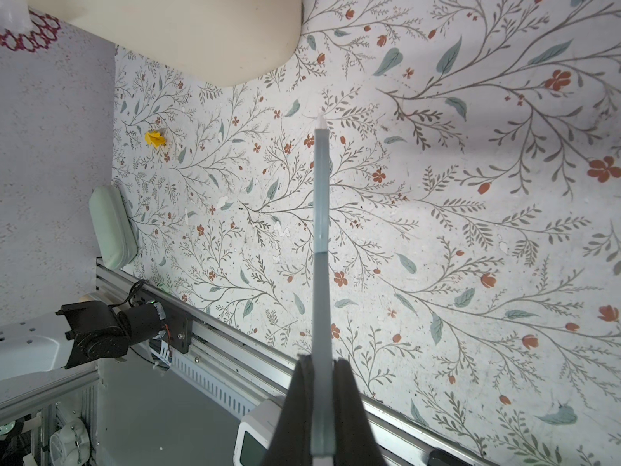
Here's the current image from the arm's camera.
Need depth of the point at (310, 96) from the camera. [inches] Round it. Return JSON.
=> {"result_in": 13}
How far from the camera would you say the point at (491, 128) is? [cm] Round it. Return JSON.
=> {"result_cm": 23}
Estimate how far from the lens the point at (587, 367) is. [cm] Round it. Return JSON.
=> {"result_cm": 20}
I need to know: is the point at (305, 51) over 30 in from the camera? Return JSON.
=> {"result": false}
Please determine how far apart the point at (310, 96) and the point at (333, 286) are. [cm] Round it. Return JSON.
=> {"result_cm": 23}
